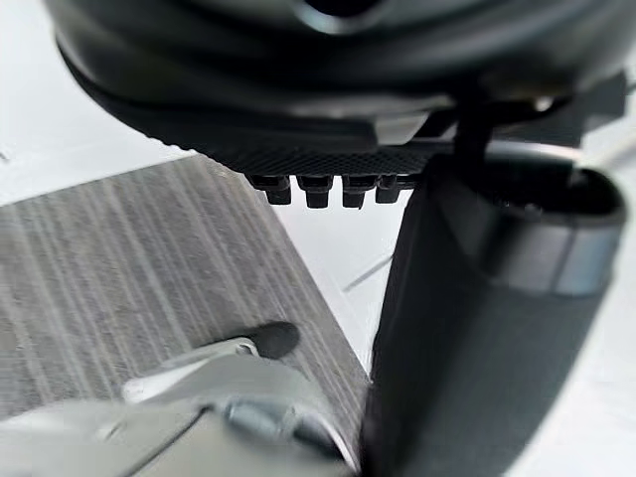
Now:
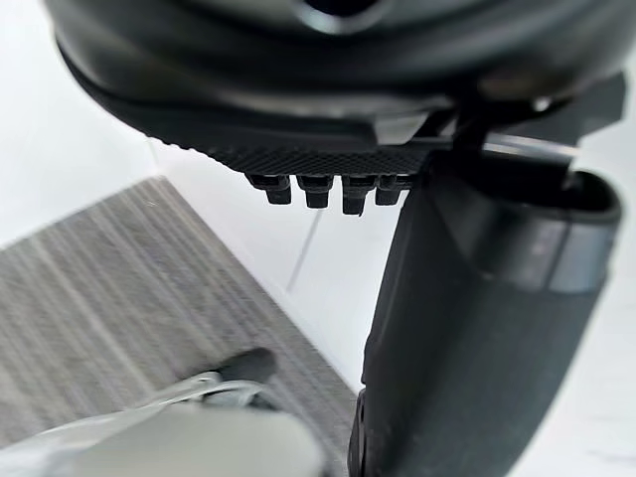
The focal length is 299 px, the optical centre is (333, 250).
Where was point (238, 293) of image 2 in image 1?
[289, 280]
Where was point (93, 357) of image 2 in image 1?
[145, 311]
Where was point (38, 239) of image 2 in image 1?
[111, 184]
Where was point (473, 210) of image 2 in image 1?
on the gripper
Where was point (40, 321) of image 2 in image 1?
[99, 265]
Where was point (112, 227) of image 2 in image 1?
[183, 188]
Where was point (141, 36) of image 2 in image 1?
on the gripper
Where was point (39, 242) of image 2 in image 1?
[111, 187]
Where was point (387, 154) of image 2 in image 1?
on the gripper
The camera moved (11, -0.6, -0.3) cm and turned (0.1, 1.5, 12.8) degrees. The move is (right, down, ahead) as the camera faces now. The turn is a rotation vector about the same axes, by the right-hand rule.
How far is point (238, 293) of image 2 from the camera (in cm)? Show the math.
In image 1: (289, 280)
Lens distortion: small
Corrected for the turn = (289, 280) rotated by (-0.1, -1.5, -12.8) degrees = (289, 291)
Parallax in x = 289 - 238 = 51 px
Pixels from centre = 289 - 333 = -44 px
Depth = (focal length * move right - pixels from centre * move ahead) / parallax = (299 * 11 - (-44) * (-0.3)) / 51 = (3289 - 13.2) / 51 = 3275.8 / 51 = 64.2 cm
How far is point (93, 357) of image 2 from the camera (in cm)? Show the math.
In image 1: (145, 311)
Lens distortion: small
Corrected for the turn = (145, 311) rotated by (-0.1, -1.5, -12.8) degrees = (153, 354)
Parallax in x = 153 - 93 = 60 px
Pixels from centre = 153 - 333 = -180 px
Depth = (focal length * move right - pixels from centre * move ahead) / parallax = (299 * 11 - (-180) * (-0.3)) / 60 = (3289 - 54) / 60 = 3235 / 60 = 53.9 cm
